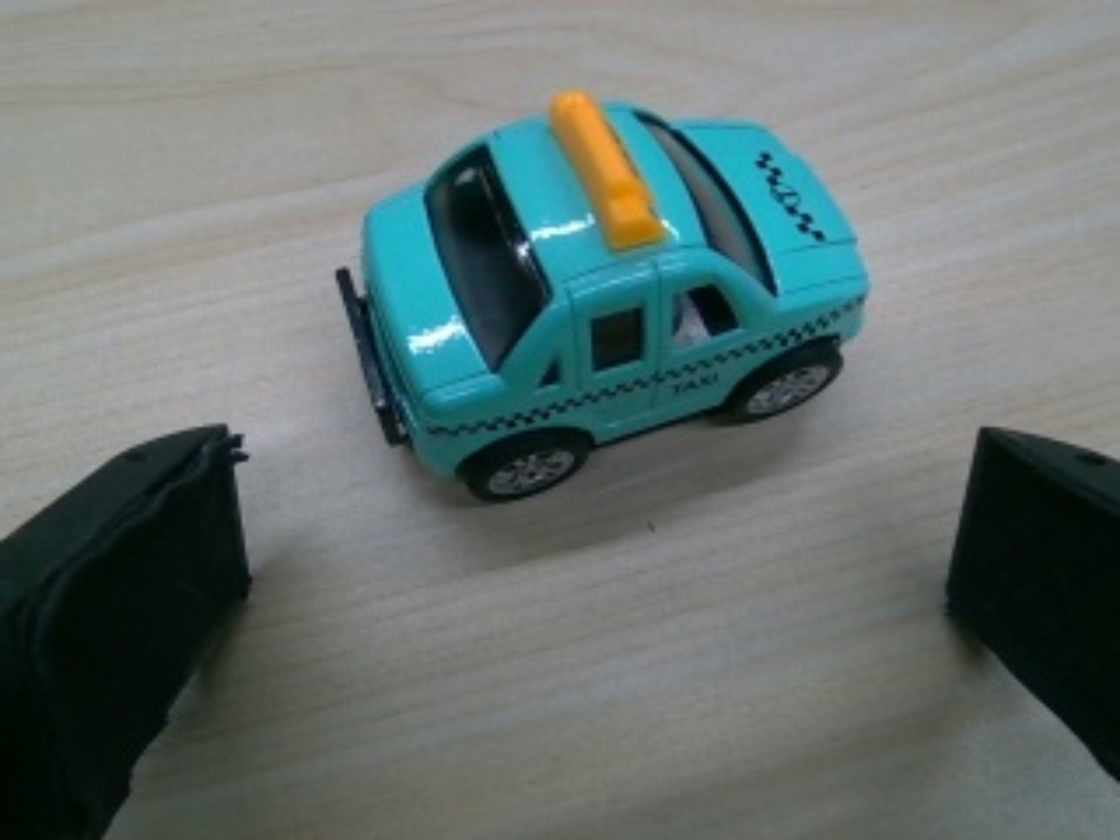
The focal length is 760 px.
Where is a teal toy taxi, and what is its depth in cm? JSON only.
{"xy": [617, 281], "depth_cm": 8.1}
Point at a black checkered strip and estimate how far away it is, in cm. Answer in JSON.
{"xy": [526, 418], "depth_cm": 9.1}
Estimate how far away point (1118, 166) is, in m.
0.131
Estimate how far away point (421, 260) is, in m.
0.092
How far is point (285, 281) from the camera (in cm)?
12.1
